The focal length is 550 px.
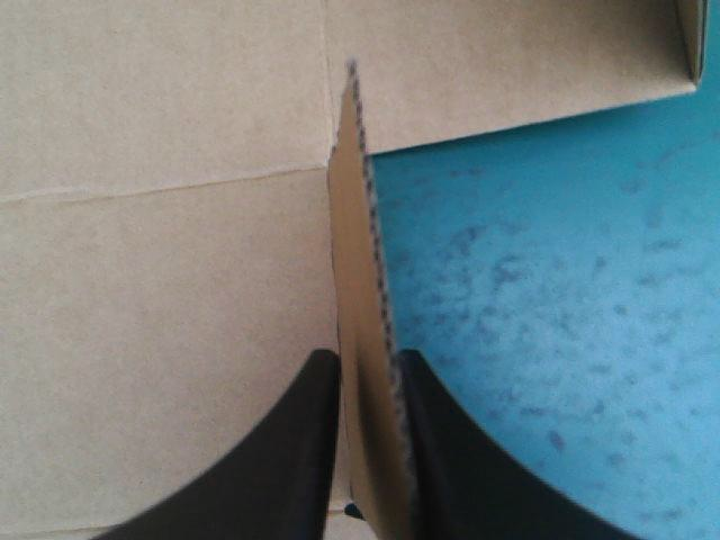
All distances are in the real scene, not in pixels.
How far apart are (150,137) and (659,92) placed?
0.15 metres

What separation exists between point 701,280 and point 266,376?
0.12 metres

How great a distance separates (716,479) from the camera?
0.485 ft

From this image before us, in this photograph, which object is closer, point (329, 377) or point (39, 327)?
point (329, 377)

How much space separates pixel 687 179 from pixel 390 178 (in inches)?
3.35

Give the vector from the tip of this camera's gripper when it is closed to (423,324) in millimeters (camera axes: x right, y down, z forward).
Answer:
(17, -9, 38)

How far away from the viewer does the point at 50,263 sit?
17.0 cm

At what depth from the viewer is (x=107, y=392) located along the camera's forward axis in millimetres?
163

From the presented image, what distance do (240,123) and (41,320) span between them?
8.4 centimetres

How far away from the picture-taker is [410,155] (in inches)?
6.66

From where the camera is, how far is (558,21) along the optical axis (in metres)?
0.17

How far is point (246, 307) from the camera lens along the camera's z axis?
0.537 feet

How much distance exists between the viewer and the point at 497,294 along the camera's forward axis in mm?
160

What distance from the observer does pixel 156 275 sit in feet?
0.55

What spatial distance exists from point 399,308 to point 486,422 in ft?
0.13

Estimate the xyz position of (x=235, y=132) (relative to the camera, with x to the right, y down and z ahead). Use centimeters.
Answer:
(-3.8, -3.5, 17.3)

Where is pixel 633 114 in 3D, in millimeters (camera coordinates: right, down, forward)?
(81, -38, 166)

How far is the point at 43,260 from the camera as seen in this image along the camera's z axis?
0.17m

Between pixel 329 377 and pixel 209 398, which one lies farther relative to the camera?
pixel 209 398

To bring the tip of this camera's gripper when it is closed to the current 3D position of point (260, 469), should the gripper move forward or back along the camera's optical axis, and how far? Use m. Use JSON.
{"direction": "back", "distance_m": 0.048}

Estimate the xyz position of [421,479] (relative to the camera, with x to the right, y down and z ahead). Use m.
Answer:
(0.009, 0.034, 0.080)

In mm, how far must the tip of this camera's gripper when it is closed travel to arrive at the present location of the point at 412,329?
41

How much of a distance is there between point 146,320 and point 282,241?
46 mm

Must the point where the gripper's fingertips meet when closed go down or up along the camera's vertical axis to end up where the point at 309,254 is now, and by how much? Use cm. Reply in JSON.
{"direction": "up", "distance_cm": 2.9}

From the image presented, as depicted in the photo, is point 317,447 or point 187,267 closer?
point 317,447
